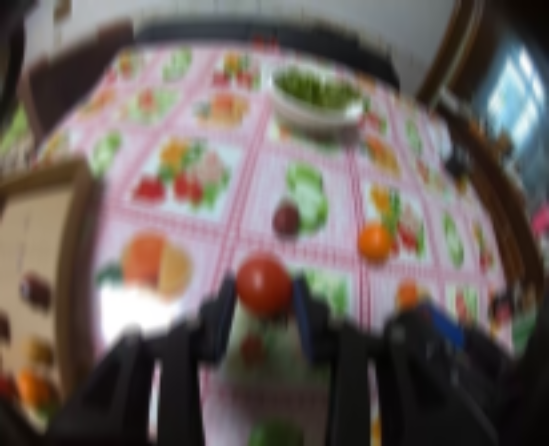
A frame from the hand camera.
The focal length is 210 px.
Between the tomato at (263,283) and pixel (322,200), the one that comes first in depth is the tomato at (263,283).
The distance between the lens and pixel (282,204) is 18 centimeters.
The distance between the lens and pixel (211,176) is 20 centimeters.
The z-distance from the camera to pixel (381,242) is 16 centimeters.
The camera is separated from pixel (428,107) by 100 centimeters.
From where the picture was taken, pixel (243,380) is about 12 centimeters away.
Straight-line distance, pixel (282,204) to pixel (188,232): 8 centimeters.
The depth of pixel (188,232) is 17 centimeters.
